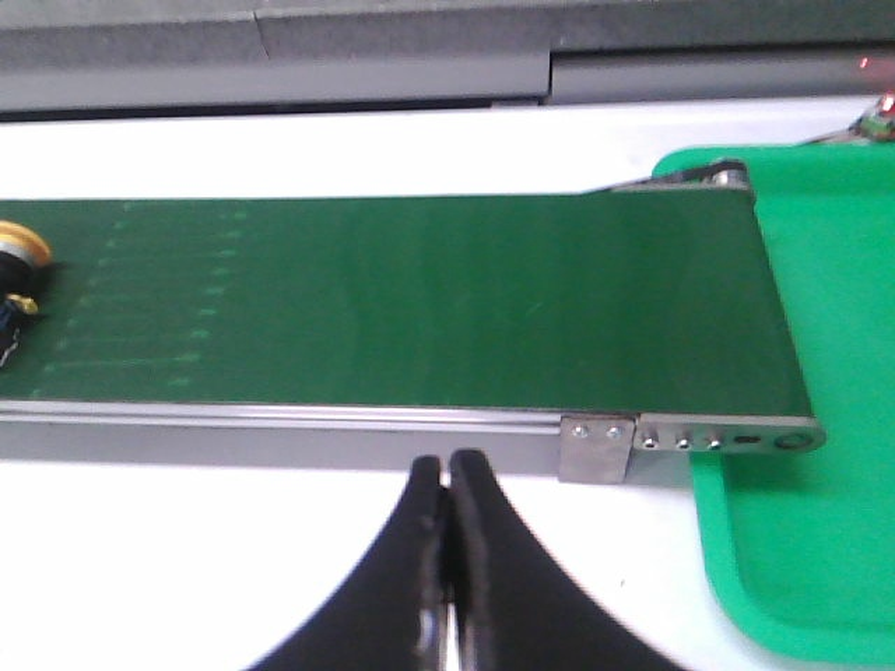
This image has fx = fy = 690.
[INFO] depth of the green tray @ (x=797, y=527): 13.3 in
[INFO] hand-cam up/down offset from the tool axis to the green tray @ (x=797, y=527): Down: 5.6 in
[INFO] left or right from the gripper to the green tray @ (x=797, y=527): Right
